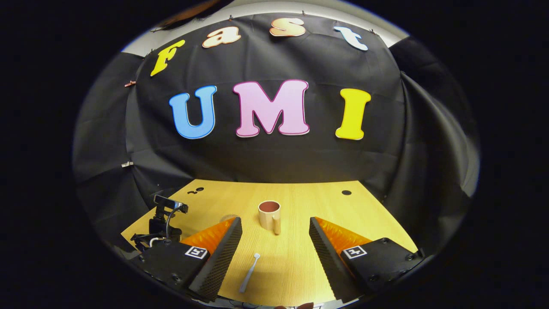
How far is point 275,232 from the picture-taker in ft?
1.234

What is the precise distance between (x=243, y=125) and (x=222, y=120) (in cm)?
11.7

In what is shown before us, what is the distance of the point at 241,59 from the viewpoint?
1.636ft

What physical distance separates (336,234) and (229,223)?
10.7 centimetres

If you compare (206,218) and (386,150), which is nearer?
(206,218)

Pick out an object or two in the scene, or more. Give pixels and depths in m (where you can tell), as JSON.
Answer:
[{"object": "toothbrush", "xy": [249, 273]}, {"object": "cup", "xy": [269, 216], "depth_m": 0.398}, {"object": "black cloth wall", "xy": [274, 159], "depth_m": 0.706}]

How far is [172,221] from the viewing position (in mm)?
409

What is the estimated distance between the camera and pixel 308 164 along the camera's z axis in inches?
27.80

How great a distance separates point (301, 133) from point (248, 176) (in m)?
0.397

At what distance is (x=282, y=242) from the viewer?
356 mm

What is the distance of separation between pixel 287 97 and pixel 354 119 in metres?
0.355

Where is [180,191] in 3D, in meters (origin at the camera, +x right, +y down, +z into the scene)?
(-0.599, 0.235, 0.700)

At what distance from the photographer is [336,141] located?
2.097 feet

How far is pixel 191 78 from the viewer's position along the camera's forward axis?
1.708 feet

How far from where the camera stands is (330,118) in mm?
597

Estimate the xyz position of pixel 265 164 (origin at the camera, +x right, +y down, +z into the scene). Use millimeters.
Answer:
(-49, 34, 724)

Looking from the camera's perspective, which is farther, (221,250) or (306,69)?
(306,69)

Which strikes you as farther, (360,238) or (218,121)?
(218,121)
